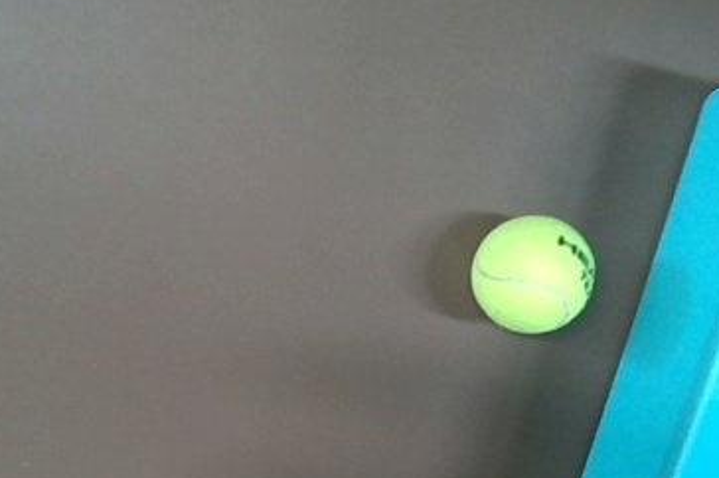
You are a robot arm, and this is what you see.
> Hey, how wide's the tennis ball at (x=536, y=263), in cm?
around 6.4 cm
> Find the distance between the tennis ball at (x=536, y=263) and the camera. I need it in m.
around 0.403 m
